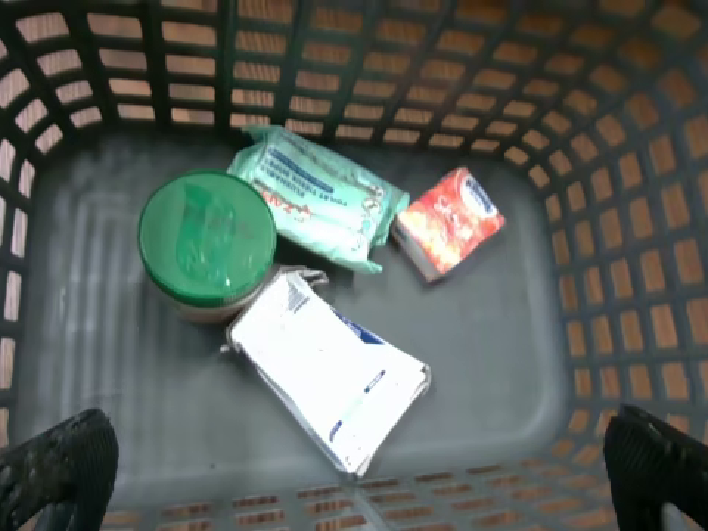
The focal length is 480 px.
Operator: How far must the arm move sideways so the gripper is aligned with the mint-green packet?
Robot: left by 1.9 centimeters
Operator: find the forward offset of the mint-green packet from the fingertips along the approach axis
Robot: 23.3 centimeters
